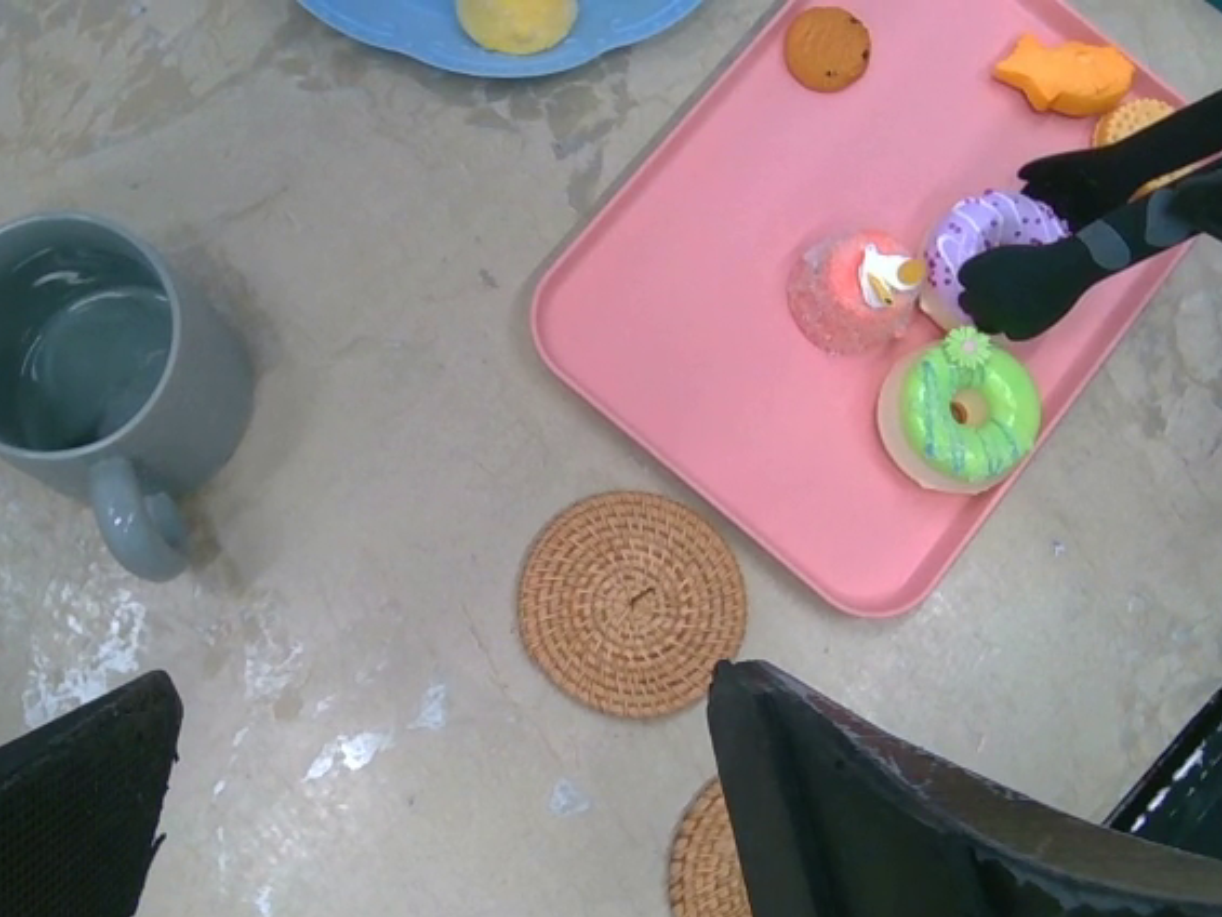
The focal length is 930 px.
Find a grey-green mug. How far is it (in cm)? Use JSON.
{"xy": [89, 355], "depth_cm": 39.5}
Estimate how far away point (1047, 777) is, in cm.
41.3
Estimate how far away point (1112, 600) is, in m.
0.424
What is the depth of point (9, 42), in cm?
42.5
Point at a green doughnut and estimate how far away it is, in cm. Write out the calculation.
Position in the image: (974, 453)
Edges: (917, 359), (1019, 461)
Size in the image = sqrt((1019 - 917)**2 + (461 - 359)**2) = 144 px
Real size ~ 6.2 cm
Depth = focal length * real size / size in the image = 930 * 6.2 / 144 = 40.0 cm
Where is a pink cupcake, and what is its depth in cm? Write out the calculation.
Position in the image: (853, 290)
Edges: (809, 250), (901, 335)
Size in the image = sqrt((901 - 809)**2 + (335 - 250)**2) = 125 px
Real size ~ 5.6 cm
Depth = focal length * real size / size in the image = 930 * 5.6 / 125 = 41.7 cm
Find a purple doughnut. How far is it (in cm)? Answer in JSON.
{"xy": [1000, 217], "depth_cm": 40.3}
